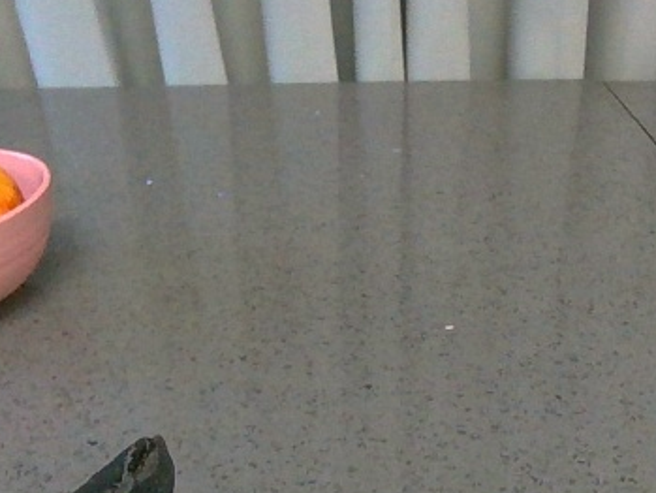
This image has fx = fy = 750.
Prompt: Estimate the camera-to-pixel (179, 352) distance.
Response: Its depth is about 34.1 cm.

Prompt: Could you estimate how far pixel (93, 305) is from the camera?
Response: That's 38.1 cm.

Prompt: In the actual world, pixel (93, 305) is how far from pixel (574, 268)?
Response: Looks like 24.8 cm.

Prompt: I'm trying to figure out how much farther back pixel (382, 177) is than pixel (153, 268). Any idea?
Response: The gap is 9.8 cm.

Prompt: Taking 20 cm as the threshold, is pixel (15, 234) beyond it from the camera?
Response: yes

